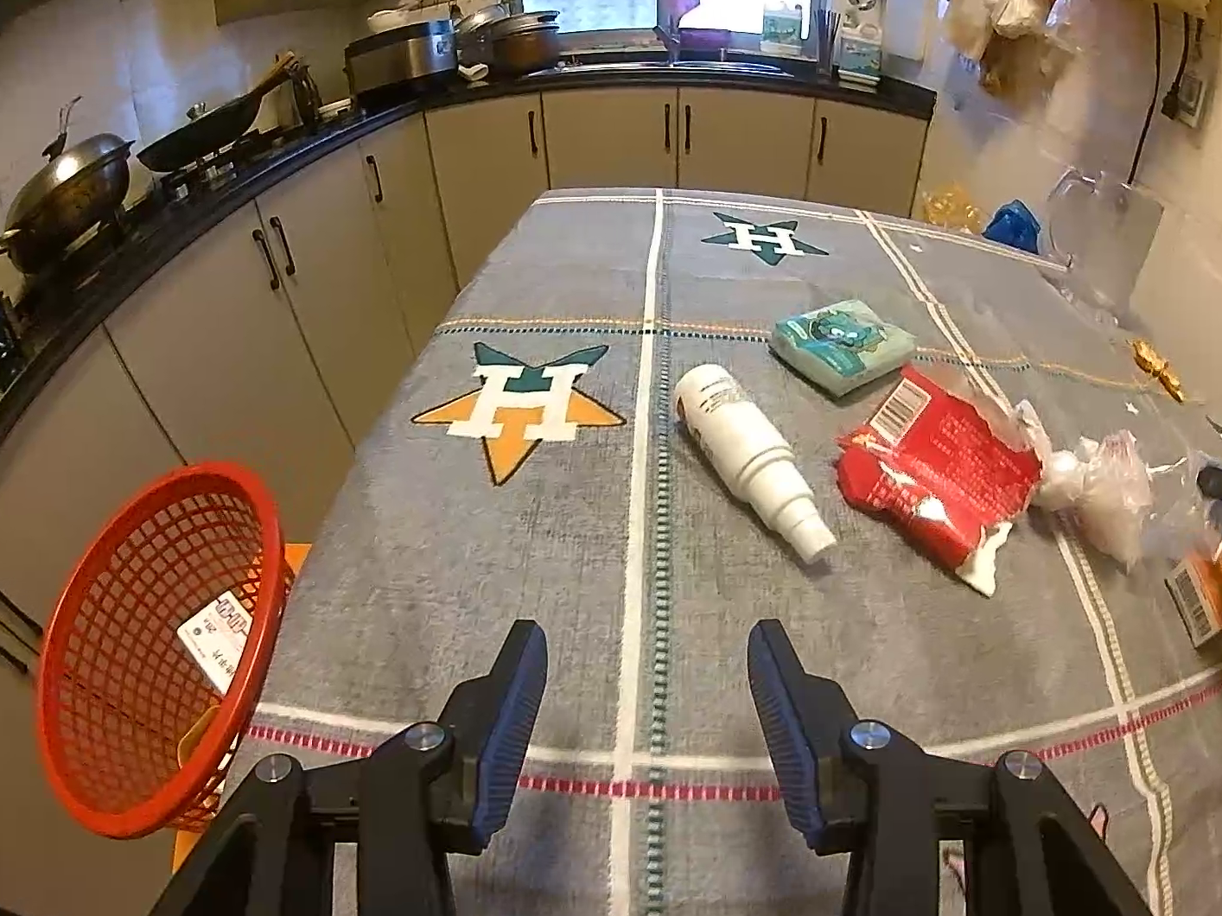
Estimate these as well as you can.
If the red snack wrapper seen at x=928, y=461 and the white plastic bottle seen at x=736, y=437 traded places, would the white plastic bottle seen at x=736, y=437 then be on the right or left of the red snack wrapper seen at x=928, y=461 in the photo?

right

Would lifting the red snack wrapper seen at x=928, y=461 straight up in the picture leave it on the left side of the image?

no

